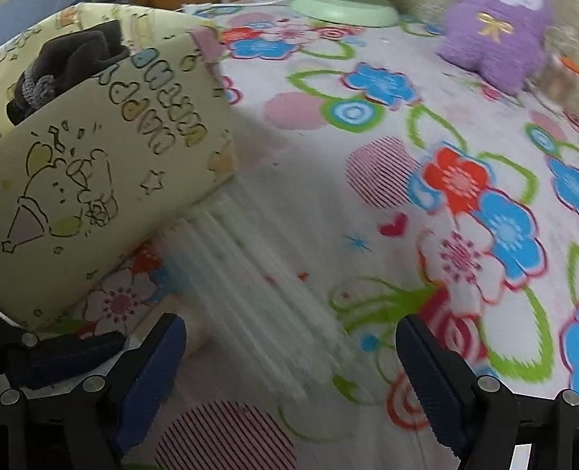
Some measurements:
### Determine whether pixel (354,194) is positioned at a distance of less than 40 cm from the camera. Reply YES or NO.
YES

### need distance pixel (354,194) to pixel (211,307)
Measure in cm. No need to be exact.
11 cm

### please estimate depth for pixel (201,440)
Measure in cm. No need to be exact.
11 cm

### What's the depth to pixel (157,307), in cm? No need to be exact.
14 cm

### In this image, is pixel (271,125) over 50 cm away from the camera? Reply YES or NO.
NO

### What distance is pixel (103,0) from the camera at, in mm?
813 mm

